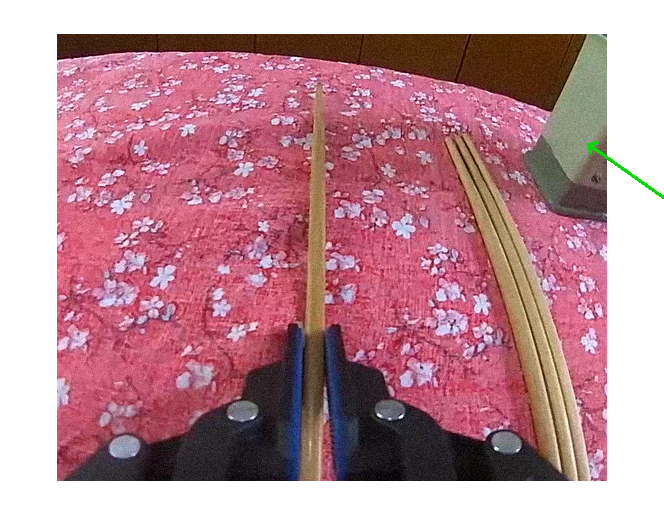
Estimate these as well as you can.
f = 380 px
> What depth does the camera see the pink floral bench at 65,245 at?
I'd say 13.4 cm.
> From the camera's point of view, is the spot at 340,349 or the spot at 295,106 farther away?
The spot at 295,106 is deeper.
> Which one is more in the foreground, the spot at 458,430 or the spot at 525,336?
It's the spot at 458,430.
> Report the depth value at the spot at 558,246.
It's 17.8 cm away.
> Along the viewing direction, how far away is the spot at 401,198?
About 17.9 cm.
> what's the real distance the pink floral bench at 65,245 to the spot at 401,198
Around 15.7 cm.
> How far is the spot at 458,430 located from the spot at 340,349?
roughly 5.4 cm
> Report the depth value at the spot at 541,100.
Looks like 128.3 cm.
